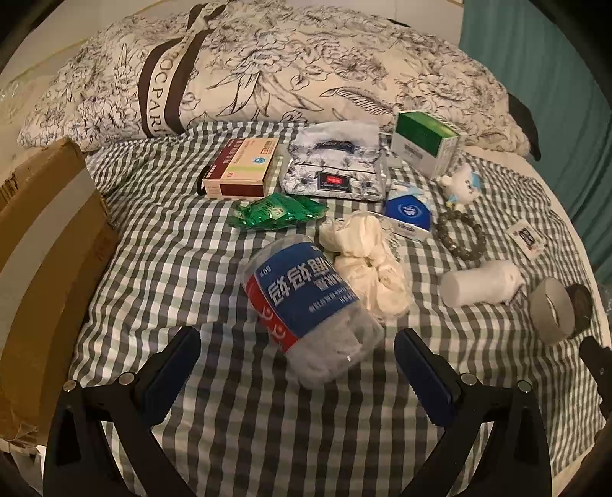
Where along the depth axis is the blue tissue pack at (407,210), counting from the camera? The range from the camera to the blue tissue pack at (407,210) is 22.1 centimetres.
How much farther than the green packet at (275,210) is the floral pouch at (333,168) from the camera? The front-to-back separation from the green packet at (275,210) back to the floral pouch at (333,168) is 4.6 centimetres.
Relative to the camera, is the small toy at (463,187) nearer than the floral duvet at (287,69)? yes
Range to the green box at (425,142)? The green box at (425,142) lies at roughly 25.9 centimetres from the camera.
Along the viewing direction, how far away is the spot at (181,172)? The z-distance from the camera to the spot at (181,172) is 29.5 centimetres.
Find the distance between the red-and-cream carton at (241,168) and the camera. The photo places the red-and-cream carton at (241,168) at a depth of 25.1 centimetres.
I'd like the distance from the camera to the checked cloth at (161,275). The checked cloth at (161,275) is at a depth of 19.5 centimetres.
Determine the additional camera distance of the spot at (218,211) over the spot at (103,323). The spot at (218,211) is more remote from the camera than the spot at (103,323) by 7.8 centimetres.
